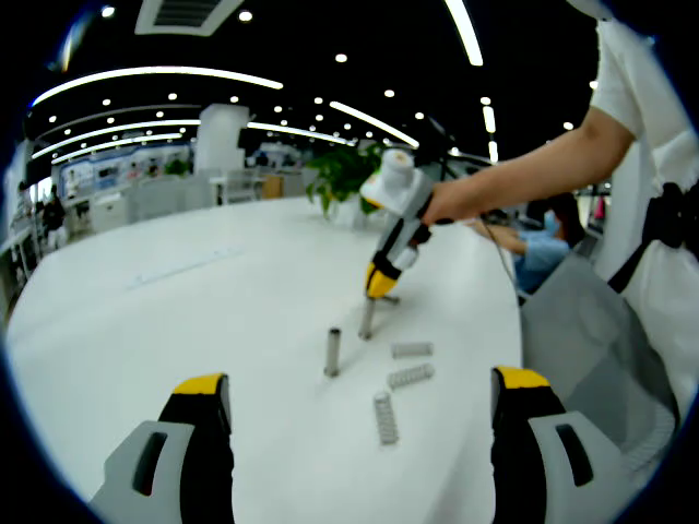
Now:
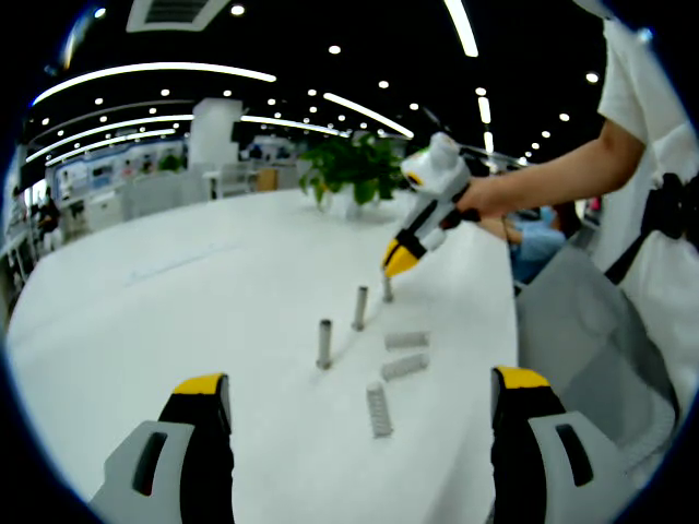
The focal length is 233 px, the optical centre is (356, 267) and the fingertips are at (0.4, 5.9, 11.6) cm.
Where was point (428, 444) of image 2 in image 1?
[433, 451]
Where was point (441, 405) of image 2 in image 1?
[446, 413]
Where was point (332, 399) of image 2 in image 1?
[338, 407]
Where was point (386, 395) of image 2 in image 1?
[392, 404]
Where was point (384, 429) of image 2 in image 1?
[390, 437]
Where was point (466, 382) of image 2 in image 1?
[468, 389]
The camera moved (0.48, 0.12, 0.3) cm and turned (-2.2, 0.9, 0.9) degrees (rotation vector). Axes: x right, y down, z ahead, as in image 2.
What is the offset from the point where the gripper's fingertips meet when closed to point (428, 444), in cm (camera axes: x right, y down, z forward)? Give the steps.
Same point in image 1: (433, 451)
Lens distortion: too large to triangulate
Depth ≈ 14.8 cm
Right of the camera ≈ 6.1 cm
Down from the camera ≈ 15.1 cm
Offset = (right, down, depth) - fingertips = (6.1, 15.1, 14.8) - (0.4, 5.9, 11.6) = (5.7, 9.2, 3.2) cm
Between the fingers? no
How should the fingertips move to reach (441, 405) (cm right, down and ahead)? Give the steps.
Same point in image 1: (446, 413)
Lens distortion: too large to triangulate
Depth ≈ 18.7 cm
Right of the camera ≈ 8.3 cm
Down from the camera ≈ 13.5 cm
Offset = (right, down, depth) - fingertips = (8.3, 13.5, 18.7) - (0.4, 5.9, 11.6) = (7.9, 7.6, 7.1) cm
Between the fingers? no
